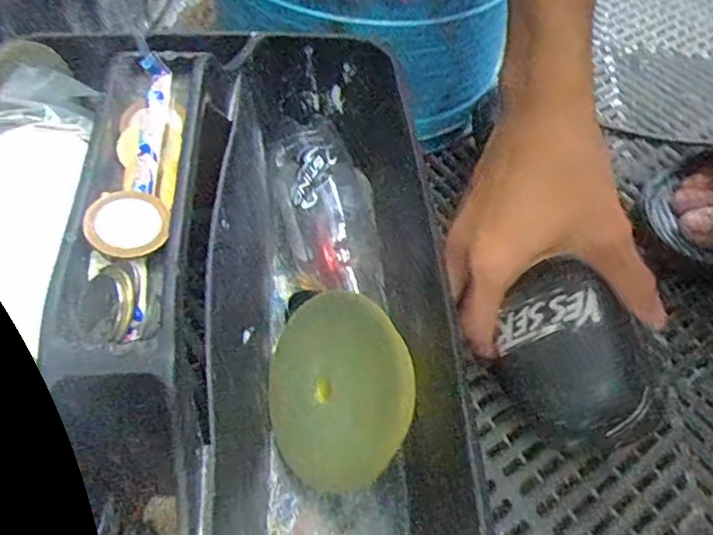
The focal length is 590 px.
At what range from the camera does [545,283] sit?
0.327 m

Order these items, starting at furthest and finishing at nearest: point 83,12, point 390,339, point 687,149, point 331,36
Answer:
point 687,149, point 83,12, point 331,36, point 390,339

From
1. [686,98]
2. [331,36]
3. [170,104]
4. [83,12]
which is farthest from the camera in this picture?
[686,98]

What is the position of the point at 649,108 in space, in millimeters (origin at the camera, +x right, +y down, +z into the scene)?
(280, -152, 561)

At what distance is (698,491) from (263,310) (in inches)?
11.16

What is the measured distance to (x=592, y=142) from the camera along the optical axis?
0.288m

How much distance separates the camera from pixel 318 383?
0.309 m

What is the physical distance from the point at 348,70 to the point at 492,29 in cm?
12.1

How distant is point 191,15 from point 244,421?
18.37 inches

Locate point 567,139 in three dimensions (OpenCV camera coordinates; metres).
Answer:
(0.103, -0.063, 0.287)

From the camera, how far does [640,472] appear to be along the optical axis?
348mm

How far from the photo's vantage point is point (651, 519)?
1.092 ft

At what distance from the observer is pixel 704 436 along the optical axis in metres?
0.367

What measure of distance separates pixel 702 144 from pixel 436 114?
0.829 ft

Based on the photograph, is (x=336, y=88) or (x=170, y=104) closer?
(x=170, y=104)

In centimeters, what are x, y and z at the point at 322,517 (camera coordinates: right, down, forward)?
(-1.8, 13.4, 31.4)

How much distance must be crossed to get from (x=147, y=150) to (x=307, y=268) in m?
0.175

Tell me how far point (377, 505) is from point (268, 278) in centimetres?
16.0

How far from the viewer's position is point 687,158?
0.522 m

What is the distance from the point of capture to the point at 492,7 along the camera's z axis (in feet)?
1.380

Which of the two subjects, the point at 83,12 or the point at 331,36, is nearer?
the point at 331,36

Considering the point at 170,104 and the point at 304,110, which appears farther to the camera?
the point at 304,110

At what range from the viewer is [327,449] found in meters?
0.293
